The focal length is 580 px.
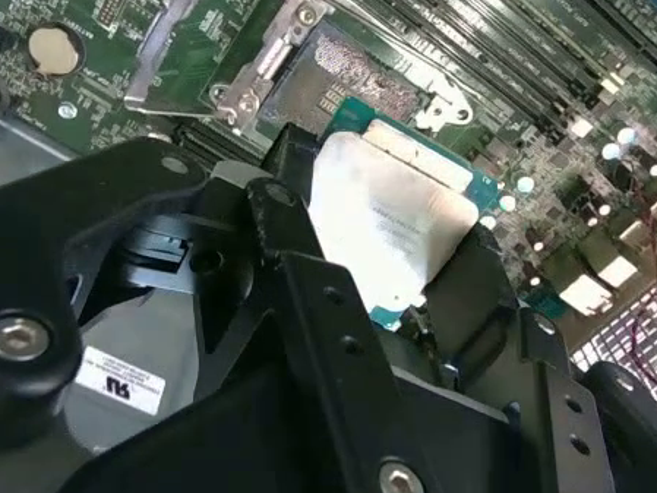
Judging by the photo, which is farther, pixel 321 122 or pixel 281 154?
pixel 321 122

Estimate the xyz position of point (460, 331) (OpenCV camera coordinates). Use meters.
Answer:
(0.031, 0.020, 0.137)

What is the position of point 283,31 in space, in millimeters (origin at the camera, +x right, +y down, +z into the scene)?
(-19, -88, 235)

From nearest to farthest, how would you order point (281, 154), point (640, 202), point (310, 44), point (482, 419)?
1. point (482, 419)
2. point (281, 154)
3. point (310, 44)
4. point (640, 202)

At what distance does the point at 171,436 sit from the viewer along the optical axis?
0.067 meters

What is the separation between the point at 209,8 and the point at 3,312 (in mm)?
205

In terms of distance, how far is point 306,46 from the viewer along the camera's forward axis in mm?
243

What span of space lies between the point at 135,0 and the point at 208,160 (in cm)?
7.5

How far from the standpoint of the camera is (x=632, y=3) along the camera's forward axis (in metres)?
0.237

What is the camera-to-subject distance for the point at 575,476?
79 mm

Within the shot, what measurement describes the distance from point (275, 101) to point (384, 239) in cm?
13.0

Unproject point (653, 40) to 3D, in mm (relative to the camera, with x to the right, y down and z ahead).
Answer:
(141, -90, 244)

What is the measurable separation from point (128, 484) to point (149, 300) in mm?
187

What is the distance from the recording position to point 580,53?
246 millimetres

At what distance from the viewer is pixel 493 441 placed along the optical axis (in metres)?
0.089

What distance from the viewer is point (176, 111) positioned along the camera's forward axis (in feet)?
0.823

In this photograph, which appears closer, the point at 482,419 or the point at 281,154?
the point at 482,419

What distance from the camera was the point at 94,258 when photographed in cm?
9.1

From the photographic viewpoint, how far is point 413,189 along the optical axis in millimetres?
142

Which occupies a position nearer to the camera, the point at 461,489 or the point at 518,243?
the point at 461,489

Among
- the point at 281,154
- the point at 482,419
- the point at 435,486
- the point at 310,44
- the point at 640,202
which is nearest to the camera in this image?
the point at 435,486

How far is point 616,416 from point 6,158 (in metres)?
0.246

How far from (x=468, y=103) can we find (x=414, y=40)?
39 mm
